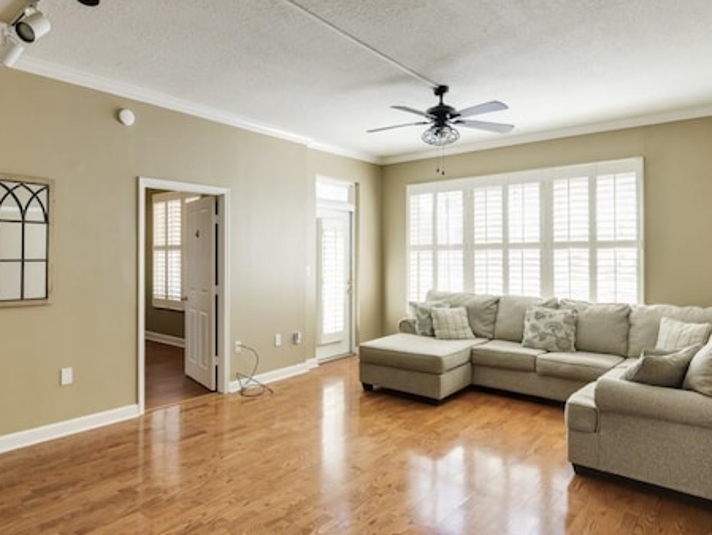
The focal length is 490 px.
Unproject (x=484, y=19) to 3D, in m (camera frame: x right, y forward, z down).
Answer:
(0.78, 3.12, -1.51)

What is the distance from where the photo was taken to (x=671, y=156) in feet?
17.2

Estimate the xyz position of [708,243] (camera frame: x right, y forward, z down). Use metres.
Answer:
(3.39, 5.06, -0.23)

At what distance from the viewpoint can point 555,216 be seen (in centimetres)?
583

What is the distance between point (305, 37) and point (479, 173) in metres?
3.68

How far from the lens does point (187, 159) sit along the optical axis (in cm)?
463

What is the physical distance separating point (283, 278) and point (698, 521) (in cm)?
415

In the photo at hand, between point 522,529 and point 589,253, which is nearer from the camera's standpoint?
point 522,529

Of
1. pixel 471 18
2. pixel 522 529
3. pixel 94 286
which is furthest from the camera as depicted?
pixel 94 286

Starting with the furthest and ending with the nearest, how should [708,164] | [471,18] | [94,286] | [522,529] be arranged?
[708,164], [94,286], [471,18], [522,529]

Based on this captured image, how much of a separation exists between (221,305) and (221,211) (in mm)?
961

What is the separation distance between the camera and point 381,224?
733 cm

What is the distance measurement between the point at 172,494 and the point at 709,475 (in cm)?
304

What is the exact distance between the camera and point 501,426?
166 inches

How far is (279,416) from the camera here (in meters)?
4.30

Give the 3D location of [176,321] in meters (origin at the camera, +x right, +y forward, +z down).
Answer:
(-2.83, 7.58, 0.85)

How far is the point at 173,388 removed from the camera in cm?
516

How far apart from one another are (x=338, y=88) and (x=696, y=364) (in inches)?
127

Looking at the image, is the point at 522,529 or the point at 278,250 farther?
the point at 278,250

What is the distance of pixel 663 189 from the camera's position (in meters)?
5.26

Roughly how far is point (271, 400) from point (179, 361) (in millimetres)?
2349

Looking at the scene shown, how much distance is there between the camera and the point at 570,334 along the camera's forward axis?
5.13 m

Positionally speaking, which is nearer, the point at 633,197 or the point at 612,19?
the point at 612,19
